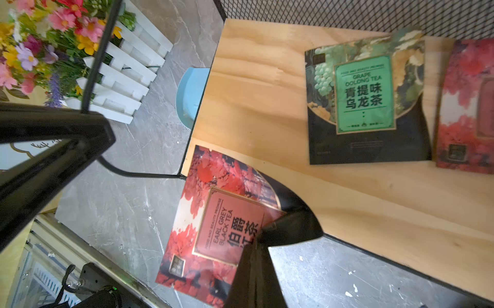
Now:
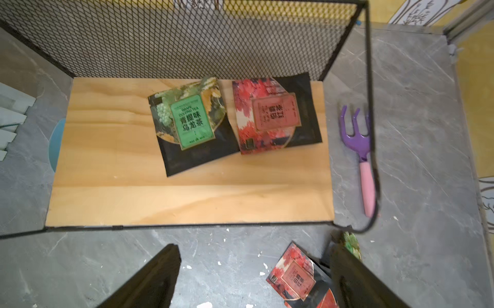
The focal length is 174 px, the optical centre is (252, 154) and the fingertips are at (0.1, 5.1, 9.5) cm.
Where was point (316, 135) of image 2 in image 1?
out of view
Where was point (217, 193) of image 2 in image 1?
[377, 209]
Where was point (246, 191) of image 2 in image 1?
[427, 225]
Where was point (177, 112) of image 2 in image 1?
[343, 80]
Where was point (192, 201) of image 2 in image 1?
[337, 207]
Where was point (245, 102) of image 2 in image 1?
[467, 81]
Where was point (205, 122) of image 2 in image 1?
[386, 102]
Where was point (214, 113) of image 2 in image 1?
[406, 91]
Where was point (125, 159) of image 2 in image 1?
[263, 128]
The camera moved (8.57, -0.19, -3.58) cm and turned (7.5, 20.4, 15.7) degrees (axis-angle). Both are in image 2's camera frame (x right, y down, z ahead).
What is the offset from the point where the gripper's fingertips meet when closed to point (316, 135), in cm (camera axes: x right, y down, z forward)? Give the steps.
In image 1: out of view, so can't triangulate
Depth by eye: about 19.6 cm
Right of the camera = (x - centre x) * depth / focal length = (316 - 252) * 19.6 / 174 = 7.2 cm
Down from the camera = (y - centre y) * depth / focal length = (135 - 154) * 19.6 / 174 = -2.1 cm
Offset = (right, down, depth) - fingertips = (7.2, -2.1, 19.6) - (0.1, 5.1, 9.5) = (7.1, -7.2, 10.1) cm
Is that point where the fingertips would close? no
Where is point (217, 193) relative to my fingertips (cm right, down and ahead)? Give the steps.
In image 1: (377, 209)
Lens distortion: small
With the camera's turn undone = (377, 209) rotated by (-7.5, -20.4, -15.7) degrees = (314, 199)
Disparity in x = 314 - 217 = 97 px
Pixels from centre = 314 - 252 = 62 px
Depth = (focal length * move right - pixels from centre * move ahead) / disparity = (174 * 8.57 - 62 * (-3.58)) / 97 = (1491.18 - (-221.96)) / 97 = 1713.14 / 97 = 17.7 cm
Right of the camera: about -3.5 cm
Down from the camera: about 3.7 cm
Offset = (right, down, depth) - fingertips = (-3.5, 3.7, 17.7) - (0.1, 5.1, 9.5) = (-3.6, -1.4, 8.2) cm
Is that point where the fingertips would close? no
